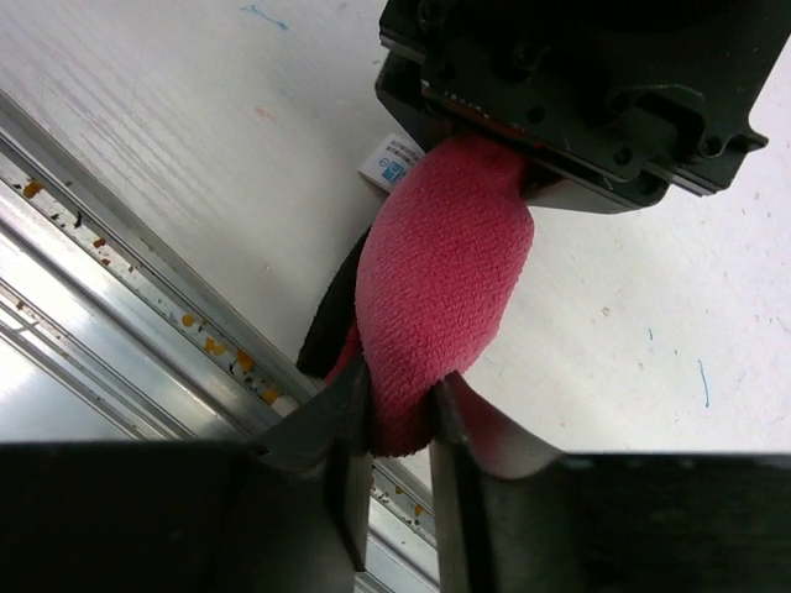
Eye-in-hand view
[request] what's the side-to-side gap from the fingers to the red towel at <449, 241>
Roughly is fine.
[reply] From here, 13 mm right.
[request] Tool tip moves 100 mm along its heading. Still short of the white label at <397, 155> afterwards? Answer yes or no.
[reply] No.
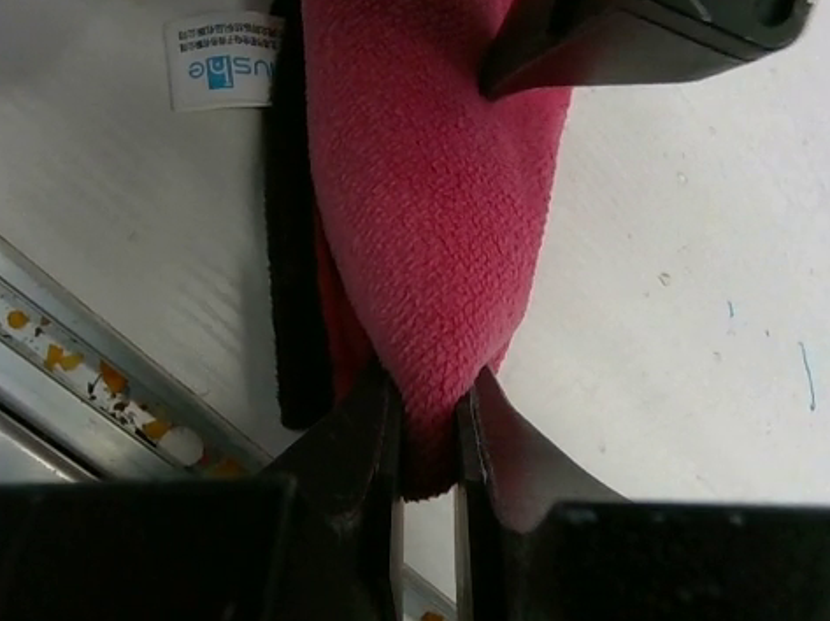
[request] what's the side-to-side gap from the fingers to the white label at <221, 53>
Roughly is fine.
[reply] From here, 47 mm left.
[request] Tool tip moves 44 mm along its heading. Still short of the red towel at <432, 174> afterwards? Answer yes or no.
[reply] No.
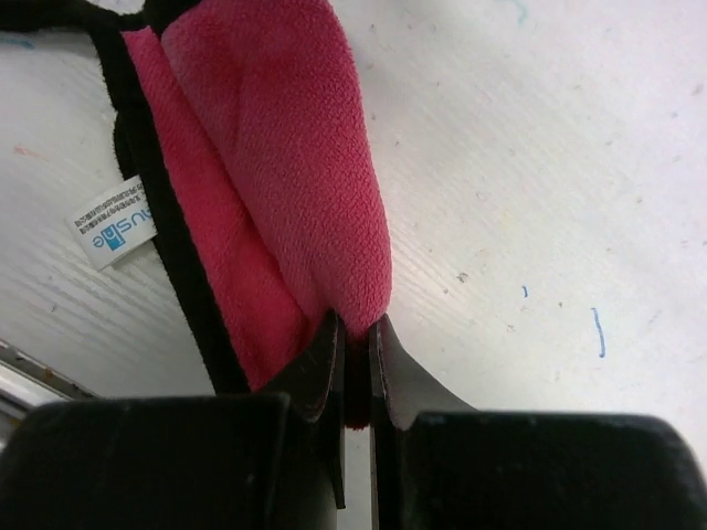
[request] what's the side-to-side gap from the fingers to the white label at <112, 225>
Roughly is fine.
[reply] From here, 86 mm left.
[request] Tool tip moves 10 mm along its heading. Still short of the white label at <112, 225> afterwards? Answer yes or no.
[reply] Yes.
